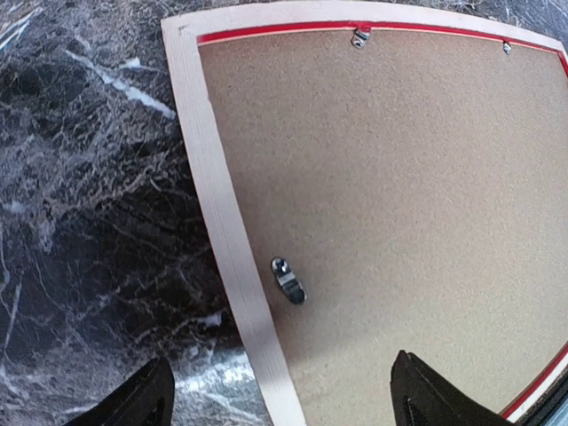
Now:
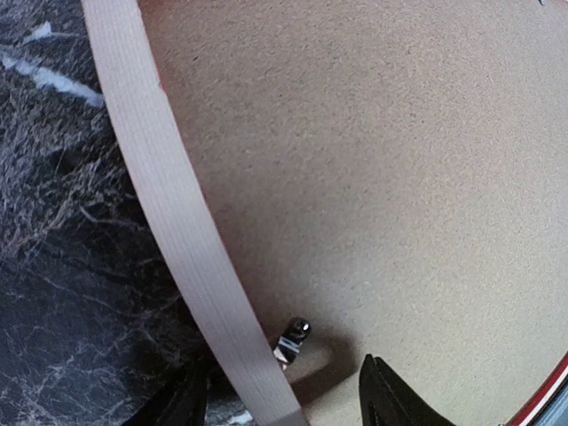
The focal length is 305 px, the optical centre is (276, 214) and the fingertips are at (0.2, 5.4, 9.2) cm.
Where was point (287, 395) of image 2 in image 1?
[272, 334]
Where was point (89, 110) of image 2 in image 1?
[164, 120]
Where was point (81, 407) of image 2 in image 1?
[113, 335]
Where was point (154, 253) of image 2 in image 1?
[196, 215]
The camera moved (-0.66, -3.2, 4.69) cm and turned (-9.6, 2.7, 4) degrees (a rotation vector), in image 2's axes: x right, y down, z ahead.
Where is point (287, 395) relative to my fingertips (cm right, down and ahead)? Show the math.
In image 1: (272, 334)
Lens distortion: too large to triangulate
Depth by eye ≈ 8.7 cm
Right of the camera ≈ 0.4 cm
Down from the camera ≈ 5.9 cm
Offset = (right, down, depth) - fingertips = (0.4, 5.9, 8.7) - (0.2, 5.4, 9.2) = (0.2, 0.5, -0.5) cm
Would the fingertips close on that exact spot? yes
